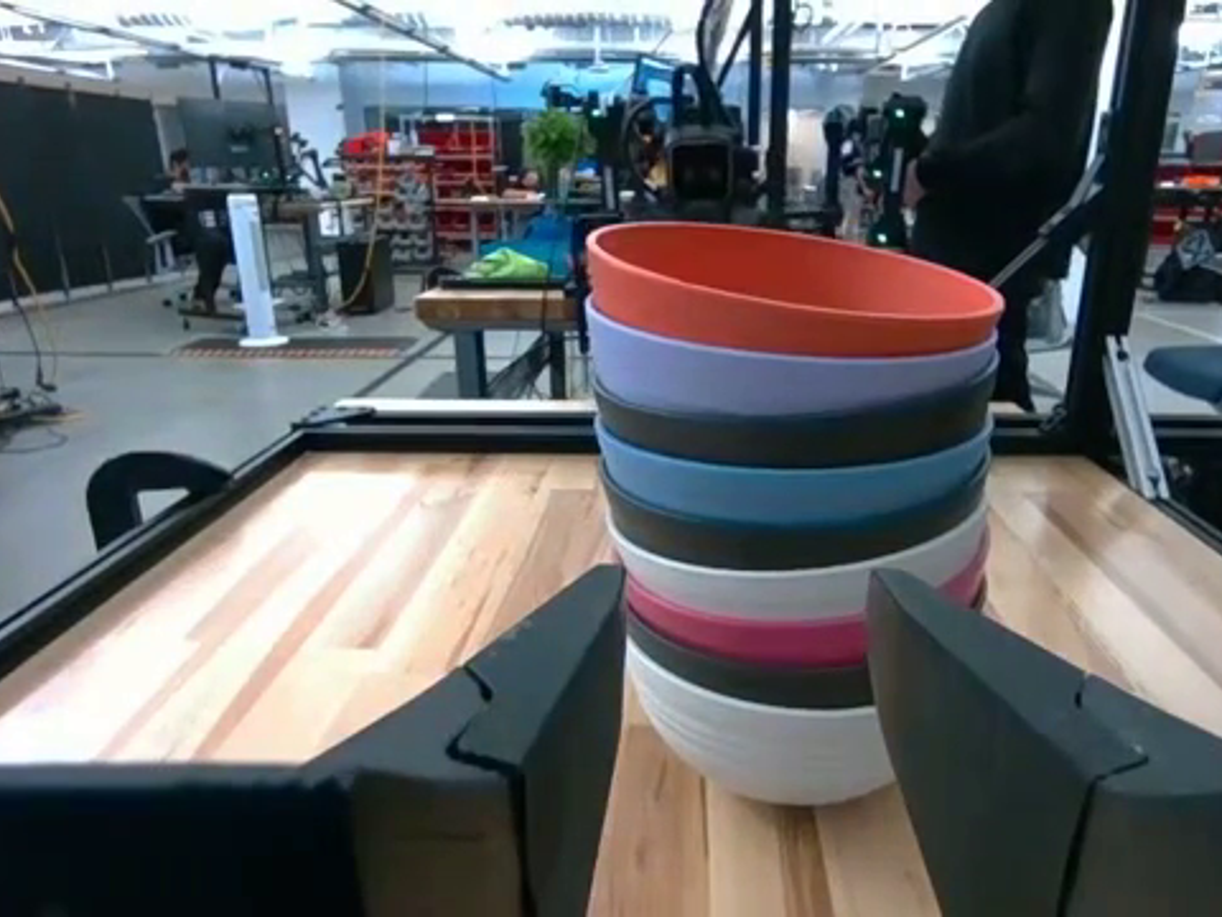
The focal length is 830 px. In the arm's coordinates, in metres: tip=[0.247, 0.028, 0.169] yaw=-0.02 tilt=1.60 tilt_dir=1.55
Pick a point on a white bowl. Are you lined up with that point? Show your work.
White bowl: at (790, 755)
Spot straight below the gripper: below the picture
Offset right in the picture ≈ 0.024 m
Offset up in the picture ≈ 0.136 m
Picture right, in the arm's axes = (cos(yaw), sin(yaw)) = (cos(-0.02), sin(-0.02)) = (1.000, -0.020)
Picture up, in the arm's axes = (-sin(yaw), cos(yaw)) = (0.020, 1.000)
Move = offset right · picture right + offset up · picture up = 0.024 · (1.000, -0.020) + 0.136 · (0.020, 1.000) = (0.027, 0.136) m
New position = tip + move = (0.247, 0.028) + (0.027, 0.136) = (0.274, 0.164) m
Length of the move = √(0.027² + 0.136²) = 0.139 m
Lined up (within 0.02 m)? 0.139 ≥ 0.02, so no
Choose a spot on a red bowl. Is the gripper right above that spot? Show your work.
Red bowl: at (739, 301)
Spot straight below the gripper: below the picture
Offset right in the picture ≈ 0.004 m
Offset up in the picture ≈ 0.135 m
Picture right, in the arm's axes = (cos(yaw), sin(yaw)) = (cos(-0.02), sin(-0.02)) = (1.000, -0.020)
Picture up, in the arm's axes = (-sin(yaw), cos(yaw)) = (0.020, 1.000)
Move = offset right · picture right + offset up · picture up = 0.004 · (1.000, -0.020) + 0.135 · (0.020, 1.000) = (0.007, 0.135) m
New position = tip + move = (0.247, 0.028) + (0.007, 0.135) = (0.254, 0.163) m
Length of the move = √(0.007² + 0.135²) = 0.135 m
Lined up (within 0.02 m)? 0.135 ≥ 0.02, so no
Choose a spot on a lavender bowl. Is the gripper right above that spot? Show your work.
Lavender bowl: at (665, 373)
Spot straight below the gripper: below the picture
Offset right in the picture ≈ -0.016 m
Offset up in the picture ≈ 0.147 m
Picture right, in the arm's axes = (cos(yaw), sin(yaw)) = (cos(-0.02), sin(-0.02)) = (1.000, -0.020)
Picture up, in the arm's axes = (-sin(yaw), cos(yaw)) = (0.020, 1.000)
Move = offset right · picture right + offset up · picture up = -0.016 · (1.000, -0.020) + 0.147 · (0.020, 1.000) = (-0.013, 0.147) m
New position = tip + move = (0.247, 0.028) + (-0.013, 0.147) = (0.234, 0.175) m
Length of the move = √((-0.013)² + 0.147²) = 0.148 m
Lined up (within 0.02 m)? 0.148 ≥ 0.02, so no
